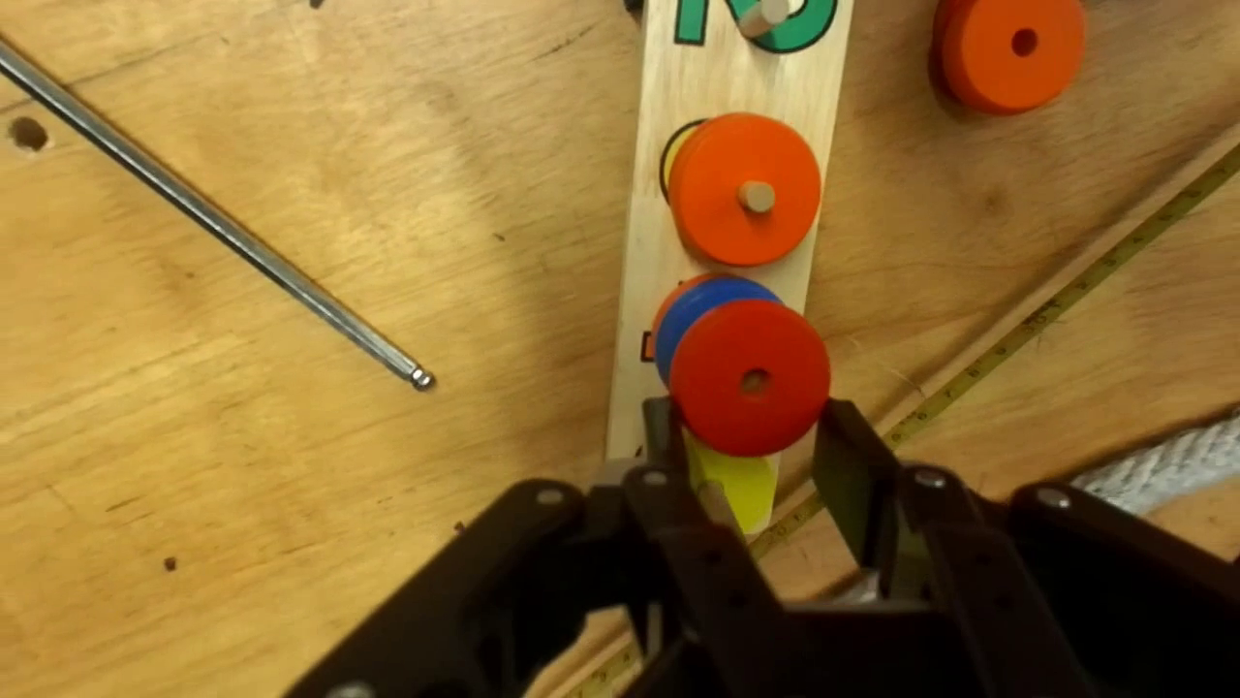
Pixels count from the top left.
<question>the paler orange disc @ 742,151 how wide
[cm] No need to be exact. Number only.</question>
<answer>4</answer>
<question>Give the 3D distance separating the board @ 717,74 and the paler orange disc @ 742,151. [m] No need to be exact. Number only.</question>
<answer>0.03</answer>
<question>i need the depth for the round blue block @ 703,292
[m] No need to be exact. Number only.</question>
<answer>0.18</answer>
